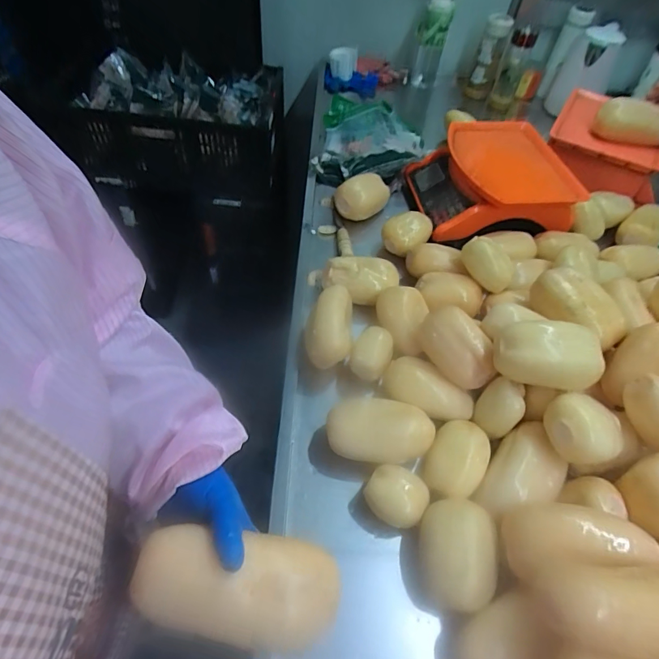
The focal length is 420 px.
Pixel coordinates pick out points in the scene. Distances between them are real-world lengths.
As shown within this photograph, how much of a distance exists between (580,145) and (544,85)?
49.0 centimetres

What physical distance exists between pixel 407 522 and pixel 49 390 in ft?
1.294

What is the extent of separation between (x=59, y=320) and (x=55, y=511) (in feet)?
0.344

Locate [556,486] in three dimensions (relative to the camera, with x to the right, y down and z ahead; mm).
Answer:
(270, 186, 505)

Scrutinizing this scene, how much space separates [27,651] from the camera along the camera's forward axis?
0.211m

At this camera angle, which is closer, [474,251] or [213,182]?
[474,251]

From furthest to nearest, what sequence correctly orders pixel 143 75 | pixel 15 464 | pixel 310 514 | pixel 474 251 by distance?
1. pixel 143 75
2. pixel 474 251
3. pixel 310 514
4. pixel 15 464

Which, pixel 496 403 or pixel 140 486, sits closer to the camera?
pixel 140 486

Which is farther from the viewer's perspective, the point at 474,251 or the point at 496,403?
the point at 474,251

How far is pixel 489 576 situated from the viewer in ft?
1.454

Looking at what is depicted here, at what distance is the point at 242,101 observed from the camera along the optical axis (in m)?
1.117

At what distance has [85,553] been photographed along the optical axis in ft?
0.839

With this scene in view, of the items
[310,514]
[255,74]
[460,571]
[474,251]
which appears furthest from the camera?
[255,74]

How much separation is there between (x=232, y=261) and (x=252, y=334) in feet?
0.844

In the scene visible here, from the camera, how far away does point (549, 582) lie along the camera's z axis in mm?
370

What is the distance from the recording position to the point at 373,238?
86.7 cm

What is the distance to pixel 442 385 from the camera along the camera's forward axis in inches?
22.79

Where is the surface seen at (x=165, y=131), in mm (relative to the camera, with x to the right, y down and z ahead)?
(-400, -482, 1033)

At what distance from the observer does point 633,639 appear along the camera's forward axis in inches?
13.25

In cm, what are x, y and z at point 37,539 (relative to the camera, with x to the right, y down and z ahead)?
(-15.0, 10.7, 21.7)

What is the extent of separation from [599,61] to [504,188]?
42.9 cm

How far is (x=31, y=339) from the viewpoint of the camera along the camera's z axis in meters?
0.225

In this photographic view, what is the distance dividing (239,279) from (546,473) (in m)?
1.113
